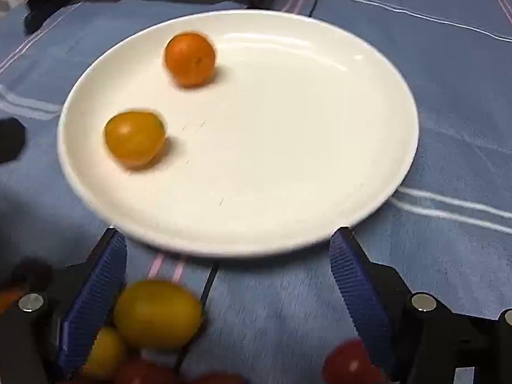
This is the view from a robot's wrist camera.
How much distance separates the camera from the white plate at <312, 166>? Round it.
9 in
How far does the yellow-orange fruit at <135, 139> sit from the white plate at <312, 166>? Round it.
5 in
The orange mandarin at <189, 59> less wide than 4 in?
Yes
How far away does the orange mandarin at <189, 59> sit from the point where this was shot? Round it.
11 in
